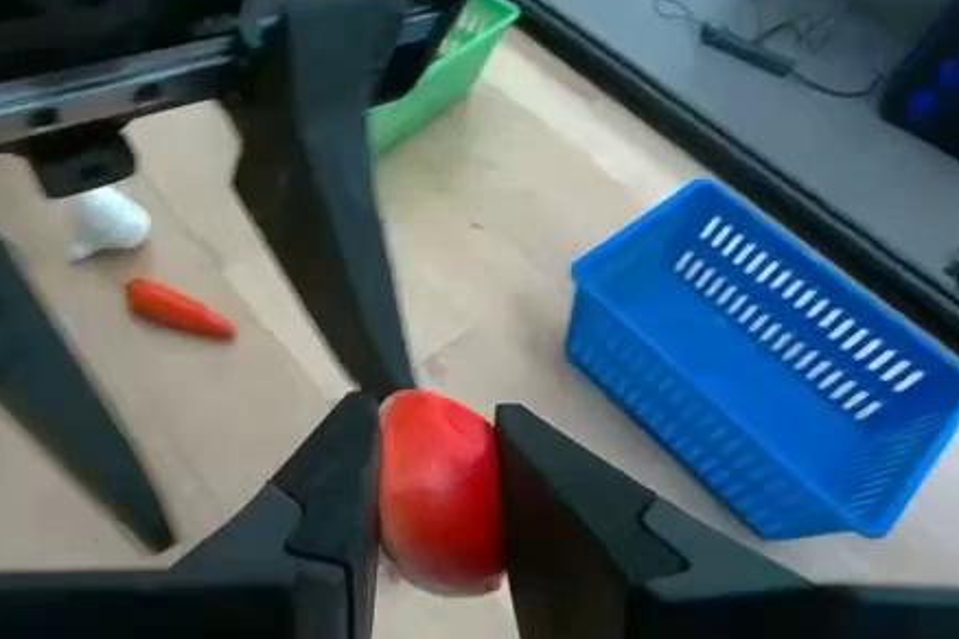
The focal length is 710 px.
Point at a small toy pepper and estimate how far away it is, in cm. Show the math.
Pixel: (441, 489)
Edge pixels: (441, 394), (441, 594)
Size in pixels = 594 - 394 = 200 px
Real size ~ 2.6 cm
Distance = focal length * real size / size in pixels = 710 * 2.6 / 200 = 9.2 cm
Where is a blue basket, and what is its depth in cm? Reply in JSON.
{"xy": [767, 390], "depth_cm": 35.2}
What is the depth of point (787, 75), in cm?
211.7
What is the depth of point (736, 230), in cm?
35.5
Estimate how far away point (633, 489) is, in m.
0.08
